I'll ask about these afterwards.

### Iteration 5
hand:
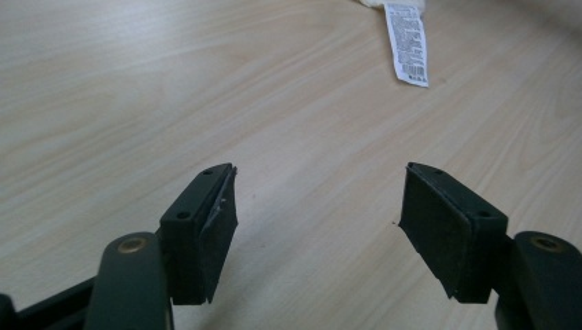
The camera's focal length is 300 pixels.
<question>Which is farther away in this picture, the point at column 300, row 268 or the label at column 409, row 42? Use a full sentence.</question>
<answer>Of the point at column 300, row 268 and the label at column 409, row 42, the camera is farther from the label at column 409, row 42.</answer>

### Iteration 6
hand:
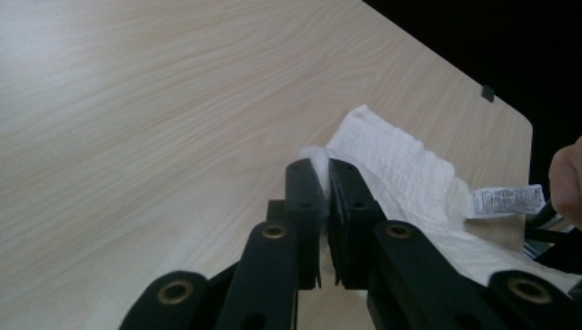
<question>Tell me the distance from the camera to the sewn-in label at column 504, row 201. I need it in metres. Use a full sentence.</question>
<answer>The distance from the camera to the sewn-in label at column 504, row 201 is 0.286 meters.</answer>
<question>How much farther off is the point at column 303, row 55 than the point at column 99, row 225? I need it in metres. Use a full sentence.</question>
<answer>From the viewpoint, the point at column 303, row 55 is farther than the point at column 99, row 225 by approximately 0.185 meters.</answer>
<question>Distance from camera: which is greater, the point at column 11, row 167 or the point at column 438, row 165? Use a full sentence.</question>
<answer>As for the point at column 11, row 167 and the point at column 438, row 165, the farther away is the point at column 438, row 165.</answer>
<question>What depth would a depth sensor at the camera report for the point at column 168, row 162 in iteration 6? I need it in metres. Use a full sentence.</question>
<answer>The estimated depth of the point at column 168, row 162 in iteration 6 from the camera is 0.216 meters.</answer>
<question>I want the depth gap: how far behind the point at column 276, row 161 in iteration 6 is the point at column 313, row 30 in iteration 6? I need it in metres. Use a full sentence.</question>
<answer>Depth-wise, the point at column 313, row 30 in iteration 6 exceeds the point at column 276, row 161 in iteration 6 by 0.153 meters.</answer>
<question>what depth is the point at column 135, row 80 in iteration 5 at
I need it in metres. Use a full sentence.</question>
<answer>The range from the camera to the point at column 135, row 80 in iteration 5 is 0.169 meters.</answer>
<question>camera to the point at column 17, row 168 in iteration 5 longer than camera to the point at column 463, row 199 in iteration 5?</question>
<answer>yes</answer>
